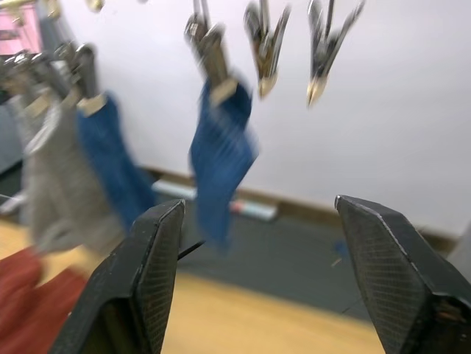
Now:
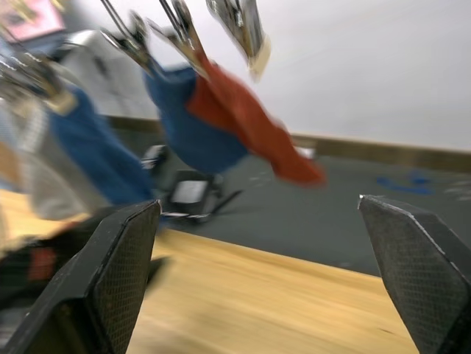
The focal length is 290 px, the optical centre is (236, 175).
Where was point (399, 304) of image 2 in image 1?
on the gripper
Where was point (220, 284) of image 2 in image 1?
[208, 336]
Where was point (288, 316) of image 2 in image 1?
out of view
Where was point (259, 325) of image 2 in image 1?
out of view
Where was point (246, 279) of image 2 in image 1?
[239, 331]
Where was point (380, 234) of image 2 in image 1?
on the gripper
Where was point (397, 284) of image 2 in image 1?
on the gripper
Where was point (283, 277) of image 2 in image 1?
[280, 330]
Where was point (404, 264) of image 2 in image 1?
on the gripper
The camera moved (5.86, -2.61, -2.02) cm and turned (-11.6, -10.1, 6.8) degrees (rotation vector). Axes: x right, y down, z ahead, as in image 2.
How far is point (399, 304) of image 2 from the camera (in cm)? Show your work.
In image 1: it moves with the camera, so can't triangulate
Depth by eye ~ 7.9 cm
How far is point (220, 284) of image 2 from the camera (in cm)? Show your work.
In image 1: (208, 336)
Lens distortion: small
Corrected for the turn = (208, 336) rotated by (11.6, 10.1, -6.8) degrees = (274, 266)
Parallax in x = 274 - 220 = 54 px
Pixels from centre = 274 - 236 = 38 px
Depth = (focal length * move right - pixels from centre * move ahead) / parallax = (290 * 5.86 - 38 * (-2.02)) / 54 = (1699.4 - (-76.76)) / 54 = 1776.16 / 54 = 32.9 cm
